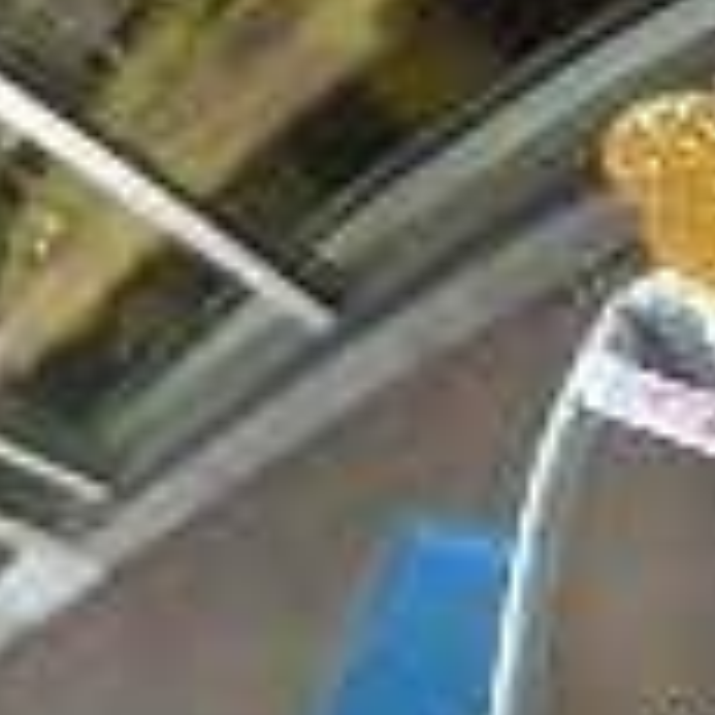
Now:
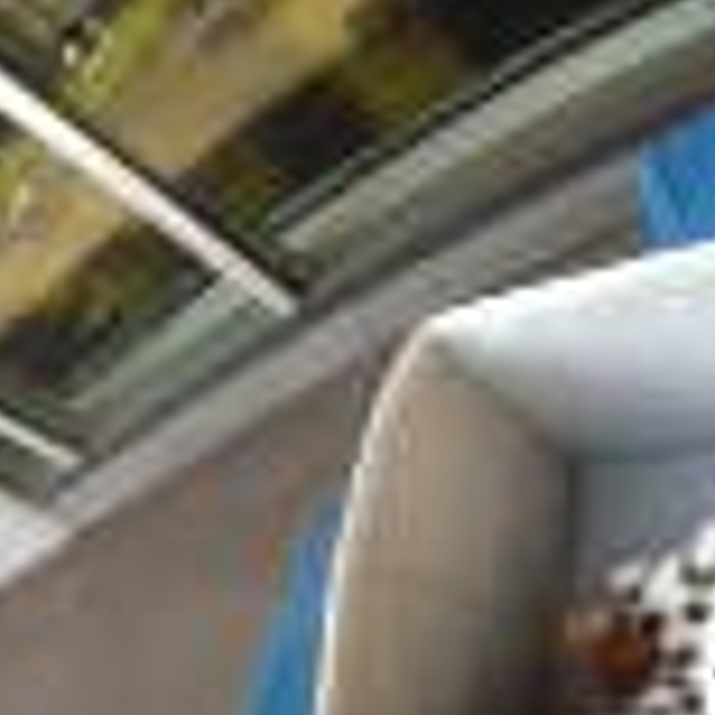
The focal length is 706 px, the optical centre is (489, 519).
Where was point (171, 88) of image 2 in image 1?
[199, 104]
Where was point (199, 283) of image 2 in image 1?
[228, 305]
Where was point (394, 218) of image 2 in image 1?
[430, 225]
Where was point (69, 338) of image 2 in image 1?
[97, 369]
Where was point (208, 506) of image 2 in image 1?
[248, 540]
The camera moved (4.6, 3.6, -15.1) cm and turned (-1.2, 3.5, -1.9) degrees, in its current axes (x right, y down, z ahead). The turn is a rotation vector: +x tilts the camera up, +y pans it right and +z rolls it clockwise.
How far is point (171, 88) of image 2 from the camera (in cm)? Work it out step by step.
In image 1: (199, 104)
Lens distortion: too large to triangulate
Depth by eye: about 129.4 cm
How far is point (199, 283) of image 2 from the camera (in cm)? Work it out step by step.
In image 1: (228, 305)
Lens distortion: too large to triangulate
Depth by eye: about 176.4 cm
